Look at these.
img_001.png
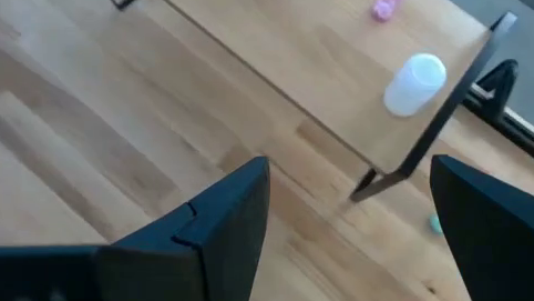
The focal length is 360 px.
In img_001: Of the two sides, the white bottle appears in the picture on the right.
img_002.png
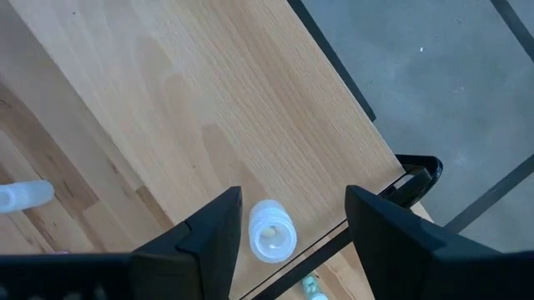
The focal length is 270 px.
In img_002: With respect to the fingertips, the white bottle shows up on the left side of the frame.
